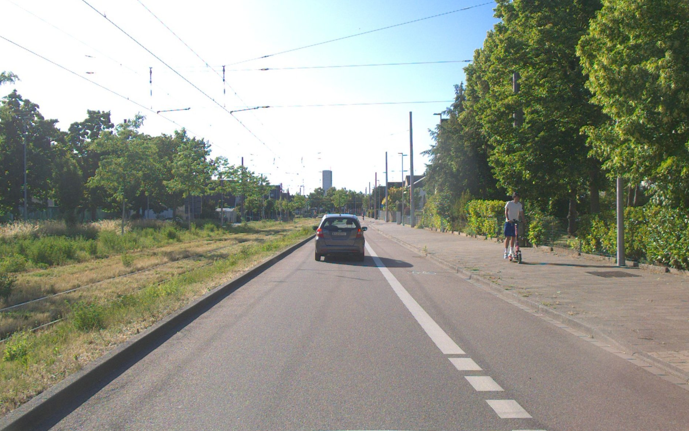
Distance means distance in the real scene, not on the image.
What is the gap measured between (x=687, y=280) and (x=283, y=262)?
1095cm

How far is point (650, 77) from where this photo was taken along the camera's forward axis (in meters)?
10.6

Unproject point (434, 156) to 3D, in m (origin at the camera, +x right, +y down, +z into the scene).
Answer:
(6.77, -4.24, 44.37)

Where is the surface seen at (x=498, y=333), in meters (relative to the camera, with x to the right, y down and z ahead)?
(1.98, 1.44, 7.63)

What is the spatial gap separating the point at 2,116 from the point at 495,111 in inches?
596

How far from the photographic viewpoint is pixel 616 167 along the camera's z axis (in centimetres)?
1340

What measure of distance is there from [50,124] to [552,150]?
1699 inches

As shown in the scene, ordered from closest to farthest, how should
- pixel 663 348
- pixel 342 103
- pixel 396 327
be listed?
pixel 663 348
pixel 396 327
pixel 342 103

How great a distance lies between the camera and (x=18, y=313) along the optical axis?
9.57 metres

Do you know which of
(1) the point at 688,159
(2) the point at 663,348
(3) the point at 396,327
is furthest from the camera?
(1) the point at 688,159

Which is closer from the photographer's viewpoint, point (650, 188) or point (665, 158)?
point (665, 158)

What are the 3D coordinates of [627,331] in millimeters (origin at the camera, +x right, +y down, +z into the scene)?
(3491, 1363, 7311)

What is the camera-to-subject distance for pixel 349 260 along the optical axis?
19.2 m

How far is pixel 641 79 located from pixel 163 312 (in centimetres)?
885

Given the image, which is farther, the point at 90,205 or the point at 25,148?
the point at 90,205

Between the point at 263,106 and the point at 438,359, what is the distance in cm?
1983

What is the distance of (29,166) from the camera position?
47489 millimetres

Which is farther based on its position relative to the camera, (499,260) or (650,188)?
(499,260)

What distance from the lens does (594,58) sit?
1234 centimetres

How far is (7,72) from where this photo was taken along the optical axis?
57.7 feet

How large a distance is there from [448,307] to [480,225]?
2364cm

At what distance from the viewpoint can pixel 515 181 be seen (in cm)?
2116

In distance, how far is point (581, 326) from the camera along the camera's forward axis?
8.01 meters
